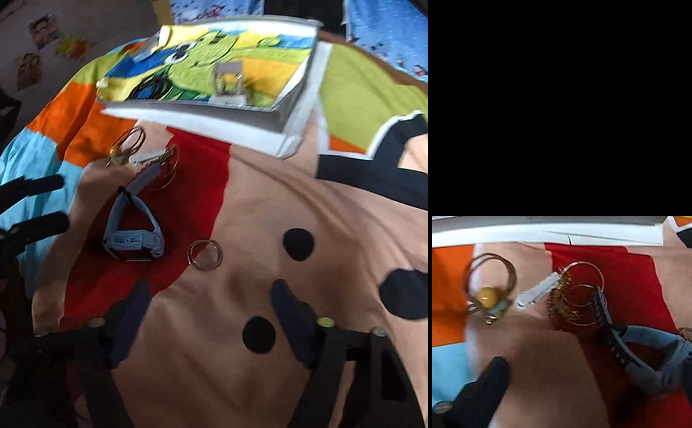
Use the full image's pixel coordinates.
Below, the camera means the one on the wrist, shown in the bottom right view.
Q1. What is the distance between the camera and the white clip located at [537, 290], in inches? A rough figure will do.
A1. 9 in.

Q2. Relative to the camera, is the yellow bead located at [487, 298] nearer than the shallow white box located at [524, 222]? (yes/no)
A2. Yes.

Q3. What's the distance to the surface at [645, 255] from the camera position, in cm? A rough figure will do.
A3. 23 cm.

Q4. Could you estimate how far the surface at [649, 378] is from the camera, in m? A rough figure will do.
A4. 0.15 m.

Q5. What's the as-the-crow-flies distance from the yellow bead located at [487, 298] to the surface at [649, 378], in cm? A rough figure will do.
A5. 14 cm.

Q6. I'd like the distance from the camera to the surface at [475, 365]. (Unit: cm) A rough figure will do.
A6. 15 cm.

